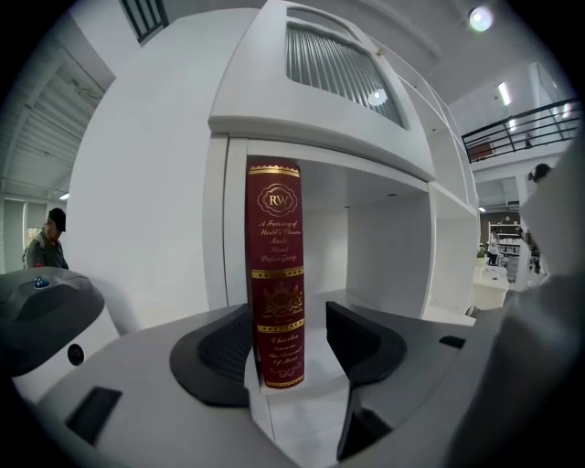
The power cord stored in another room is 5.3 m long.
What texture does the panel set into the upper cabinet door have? Vertical ridges, like fluted glass
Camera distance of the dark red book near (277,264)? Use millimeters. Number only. 99
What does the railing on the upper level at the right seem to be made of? Dark metal
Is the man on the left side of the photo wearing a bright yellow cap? No, his cap is dark.
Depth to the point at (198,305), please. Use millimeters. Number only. 326
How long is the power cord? 5.3 m
